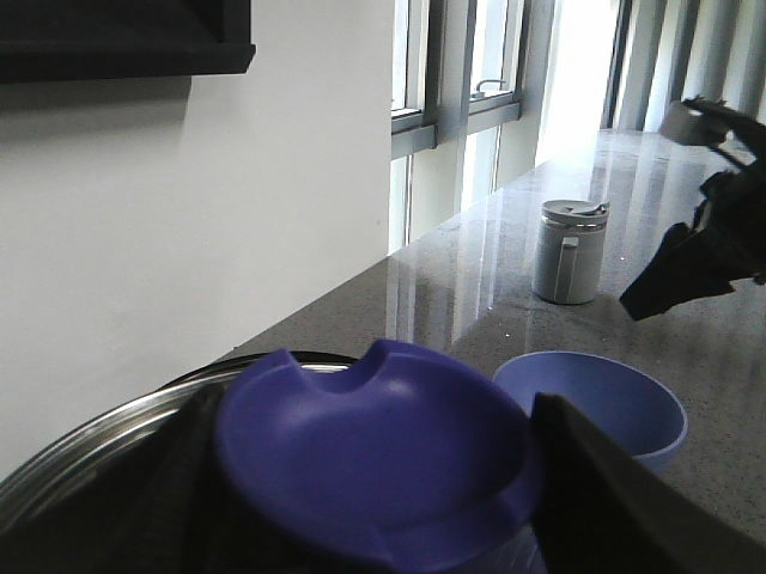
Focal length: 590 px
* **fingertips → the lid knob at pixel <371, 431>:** 0.4 in
